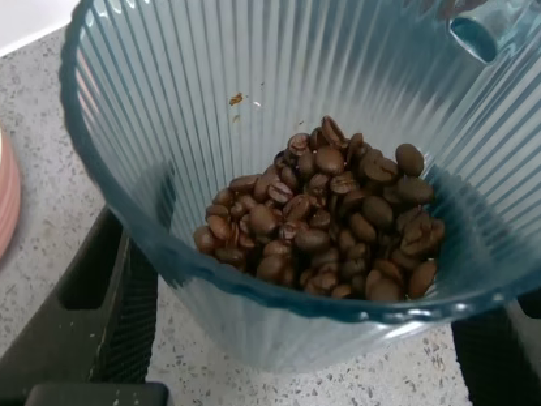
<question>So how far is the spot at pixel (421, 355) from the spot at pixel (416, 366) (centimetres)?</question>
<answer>0.7</answer>
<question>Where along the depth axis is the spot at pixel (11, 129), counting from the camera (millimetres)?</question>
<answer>284</answer>
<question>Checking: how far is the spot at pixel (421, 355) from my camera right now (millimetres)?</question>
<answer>231</answer>
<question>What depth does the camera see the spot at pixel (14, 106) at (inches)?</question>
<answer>11.6</answer>
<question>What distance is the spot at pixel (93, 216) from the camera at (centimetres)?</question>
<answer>25.8</answer>
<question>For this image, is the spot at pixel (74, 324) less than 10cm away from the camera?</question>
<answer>yes</answer>
